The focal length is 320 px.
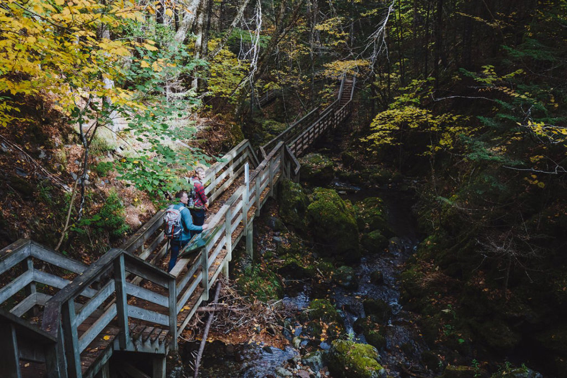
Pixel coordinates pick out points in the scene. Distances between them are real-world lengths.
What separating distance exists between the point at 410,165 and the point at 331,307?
11.6 metres

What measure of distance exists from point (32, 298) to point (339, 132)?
21227mm

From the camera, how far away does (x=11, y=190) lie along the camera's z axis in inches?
207

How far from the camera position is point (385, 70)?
21281 millimetres

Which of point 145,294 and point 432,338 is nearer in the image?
point 145,294

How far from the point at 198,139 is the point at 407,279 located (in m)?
7.67

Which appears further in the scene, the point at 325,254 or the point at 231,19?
the point at 231,19

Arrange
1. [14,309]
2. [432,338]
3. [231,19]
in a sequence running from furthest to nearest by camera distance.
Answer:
[231,19] → [432,338] → [14,309]

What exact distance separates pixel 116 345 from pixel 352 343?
15.4ft

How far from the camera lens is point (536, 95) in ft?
22.9

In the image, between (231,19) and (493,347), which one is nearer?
(493,347)

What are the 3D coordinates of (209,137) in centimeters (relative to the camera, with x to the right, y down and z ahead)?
(-263, -185, 1134)

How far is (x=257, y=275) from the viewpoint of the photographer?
833 cm

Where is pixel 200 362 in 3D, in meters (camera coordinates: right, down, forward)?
(-1.47, 3.05, 5.60)

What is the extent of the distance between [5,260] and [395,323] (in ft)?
27.2

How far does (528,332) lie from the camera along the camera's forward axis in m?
7.23

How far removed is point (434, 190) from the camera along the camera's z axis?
1064cm

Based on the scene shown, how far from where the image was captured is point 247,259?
28.0 feet

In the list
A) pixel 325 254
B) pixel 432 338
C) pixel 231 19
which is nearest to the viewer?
pixel 432 338

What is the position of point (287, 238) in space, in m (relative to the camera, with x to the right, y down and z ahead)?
(0.12, 1.59, 10.33)

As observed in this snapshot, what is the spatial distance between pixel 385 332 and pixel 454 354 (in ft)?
5.14

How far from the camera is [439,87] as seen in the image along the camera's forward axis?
14789 millimetres

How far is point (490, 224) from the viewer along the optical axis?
8117 mm
